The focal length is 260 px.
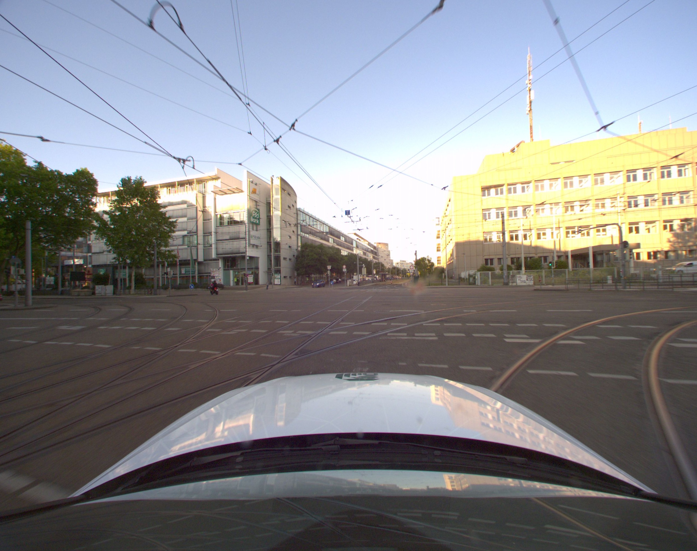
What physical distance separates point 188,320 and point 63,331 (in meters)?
3.62

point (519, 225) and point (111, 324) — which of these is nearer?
point (111, 324)

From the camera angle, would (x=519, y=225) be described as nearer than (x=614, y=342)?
No

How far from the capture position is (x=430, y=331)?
24.7ft

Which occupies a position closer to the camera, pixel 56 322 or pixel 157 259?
pixel 56 322

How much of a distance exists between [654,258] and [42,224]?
98.0 meters

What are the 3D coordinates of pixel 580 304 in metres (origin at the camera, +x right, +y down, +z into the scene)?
(11.59, 1.52, 13.33)

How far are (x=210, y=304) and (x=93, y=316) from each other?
6056 millimetres

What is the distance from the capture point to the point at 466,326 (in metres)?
8.07

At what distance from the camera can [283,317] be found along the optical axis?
10901 mm

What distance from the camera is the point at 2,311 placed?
58.9 ft

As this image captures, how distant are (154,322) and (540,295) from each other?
2358 centimetres

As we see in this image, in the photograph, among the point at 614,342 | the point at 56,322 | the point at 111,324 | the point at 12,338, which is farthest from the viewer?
the point at 56,322

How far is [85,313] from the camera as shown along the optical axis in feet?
47.8

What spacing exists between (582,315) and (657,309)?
394 cm

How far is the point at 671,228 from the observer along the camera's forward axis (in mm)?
48286

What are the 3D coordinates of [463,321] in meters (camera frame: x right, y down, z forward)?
(3.76, 1.62, 8.93)

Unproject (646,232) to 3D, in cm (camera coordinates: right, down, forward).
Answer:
(5121, -710, 4564)

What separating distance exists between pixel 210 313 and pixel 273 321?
5100 mm

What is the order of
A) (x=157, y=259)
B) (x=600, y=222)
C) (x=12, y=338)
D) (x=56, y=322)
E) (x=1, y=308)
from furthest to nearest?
(x=600, y=222), (x=157, y=259), (x=1, y=308), (x=56, y=322), (x=12, y=338)

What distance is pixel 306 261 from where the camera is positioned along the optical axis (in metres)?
63.0

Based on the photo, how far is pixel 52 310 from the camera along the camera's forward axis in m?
17.0

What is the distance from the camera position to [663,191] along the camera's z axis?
4482 cm
